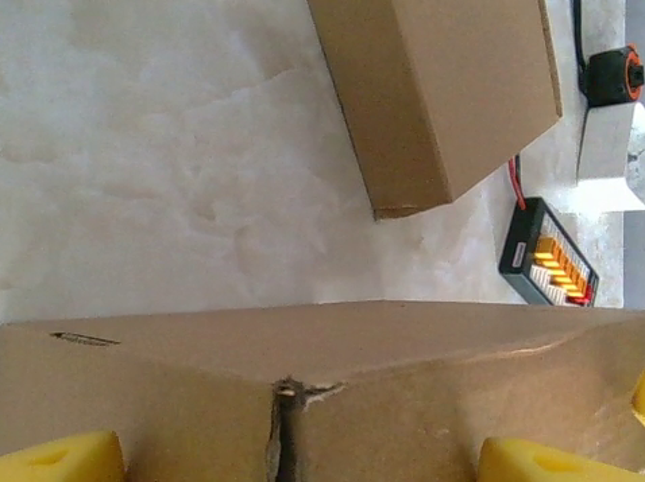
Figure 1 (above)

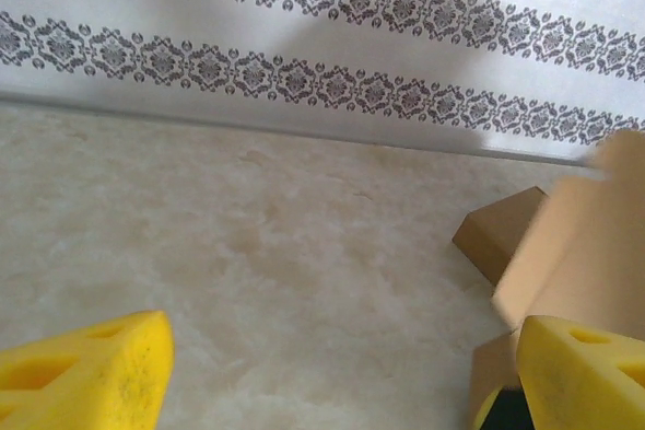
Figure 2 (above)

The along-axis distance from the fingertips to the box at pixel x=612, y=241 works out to 0.228 meters.
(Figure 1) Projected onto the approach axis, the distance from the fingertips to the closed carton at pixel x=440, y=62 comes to 0.208 meters.
